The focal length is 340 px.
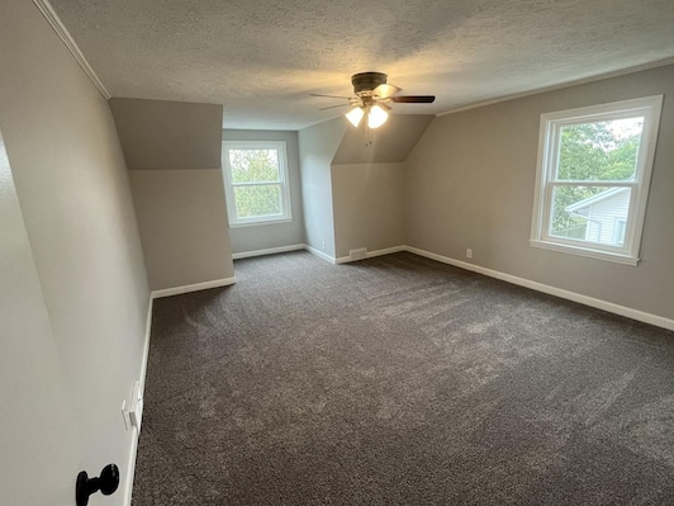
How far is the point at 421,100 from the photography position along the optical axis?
2469 mm

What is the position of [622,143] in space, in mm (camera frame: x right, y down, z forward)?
(2574, -985, 2847)

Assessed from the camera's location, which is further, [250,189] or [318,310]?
[250,189]

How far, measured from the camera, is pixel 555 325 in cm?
297

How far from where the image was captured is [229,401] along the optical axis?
231cm

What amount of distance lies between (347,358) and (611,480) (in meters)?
1.68

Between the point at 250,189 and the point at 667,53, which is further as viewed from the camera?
the point at 250,189

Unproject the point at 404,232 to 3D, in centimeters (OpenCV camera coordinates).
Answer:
(120, -37, 577)

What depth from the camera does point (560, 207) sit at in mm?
3435

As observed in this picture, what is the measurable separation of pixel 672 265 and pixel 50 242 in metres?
4.03

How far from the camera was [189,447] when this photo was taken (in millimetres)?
1969

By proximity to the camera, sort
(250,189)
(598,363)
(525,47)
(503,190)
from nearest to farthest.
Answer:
(525,47) < (598,363) < (503,190) < (250,189)

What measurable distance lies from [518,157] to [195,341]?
385cm

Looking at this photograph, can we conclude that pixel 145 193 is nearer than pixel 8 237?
No

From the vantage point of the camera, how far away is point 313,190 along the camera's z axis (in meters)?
5.52

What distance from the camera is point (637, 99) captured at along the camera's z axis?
8.67 ft

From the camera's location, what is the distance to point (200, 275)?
4424mm

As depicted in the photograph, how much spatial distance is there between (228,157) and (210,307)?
266cm

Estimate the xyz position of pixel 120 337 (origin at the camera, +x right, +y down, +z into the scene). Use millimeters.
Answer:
(-1234, 482, 2018)

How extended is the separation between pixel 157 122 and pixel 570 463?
13.3 feet

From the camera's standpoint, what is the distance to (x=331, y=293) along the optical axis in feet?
13.3

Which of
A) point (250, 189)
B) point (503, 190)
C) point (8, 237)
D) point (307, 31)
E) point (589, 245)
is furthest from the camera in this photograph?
point (250, 189)

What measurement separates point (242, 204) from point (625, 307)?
5216mm
